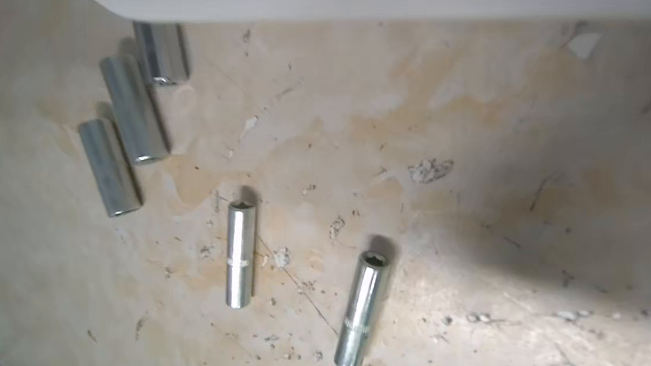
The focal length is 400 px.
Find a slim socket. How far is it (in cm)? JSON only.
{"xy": [241, 210], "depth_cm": 16.9}
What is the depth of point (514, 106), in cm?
11.5
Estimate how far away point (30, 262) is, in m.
0.312
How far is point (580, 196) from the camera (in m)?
0.112
